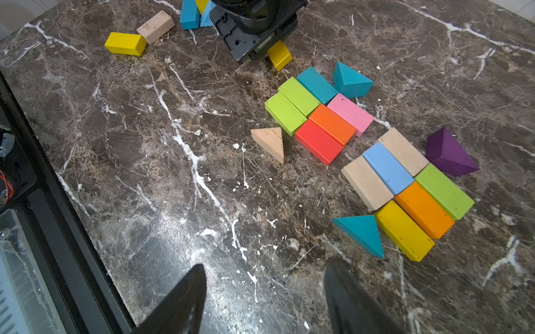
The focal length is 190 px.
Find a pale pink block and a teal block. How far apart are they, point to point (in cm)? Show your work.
Pale pink block: at (348, 110), depth ≈ 26.1 cm
Teal block: at (352, 84), depth ≈ 25.6 cm
Difference across the image ≈ 3.3 cm
Depth difference = 26.1 - 25.6 = 0.5 cm
Straight-line distance = √(difference across the image² + depth difference²) = √(3.3² + 0.5²) = 3.3 cm
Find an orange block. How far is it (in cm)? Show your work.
Position in the image: (416, 202)
Opposite edges: (414, 220), (435, 200)
Apparent span = √((435 - 414)² + (220 - 200)²) = 29 px
Physical span ≈ 3.3 cm
Depth = focal length · physical span / apparent span = 190 · 3.3 / 29 = 21.6 cm
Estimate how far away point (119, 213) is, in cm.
25.3
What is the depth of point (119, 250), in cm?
23.9
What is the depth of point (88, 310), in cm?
21.9
